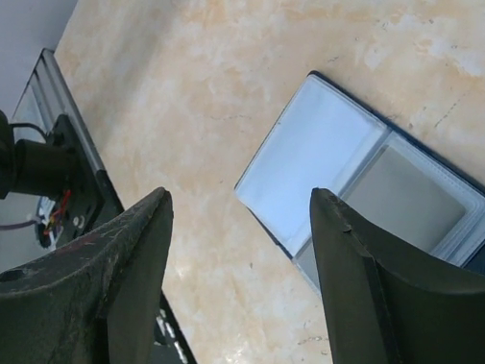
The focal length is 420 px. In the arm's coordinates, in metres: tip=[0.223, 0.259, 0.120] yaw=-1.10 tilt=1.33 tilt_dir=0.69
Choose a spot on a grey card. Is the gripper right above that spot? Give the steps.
Grey card: pixel (406, 195)
Spot straight below the gripper: (382, 231)
Error right in the image ≈ 0.022 m
Error up in the image ≈ 0.014 m
Image right, in the arm's axes = (cos(yaw), sin(yaw)) = (cos(-1.10), sin(-1.10)) = (0.454, -0.891)
Image up, in the arm's axes = (-sin(yaw), cos(yaw)) = (0.891, 0.454)
Move = error right · image right + error up · image up = 0.022 · (0.454, -0.891) + 0.014 · (0.891, 0.454) = (0.022, -0.013) m
Goal = tip + move = (0.223, 0.259) + (0.022, -0.013) = (0.245, 0.246) m
Distance to move = √(0.022² + (-0.013)²) = 0.026 m
Lined up (within 0.02 m)? 0.026 ≥ 0.02, so no
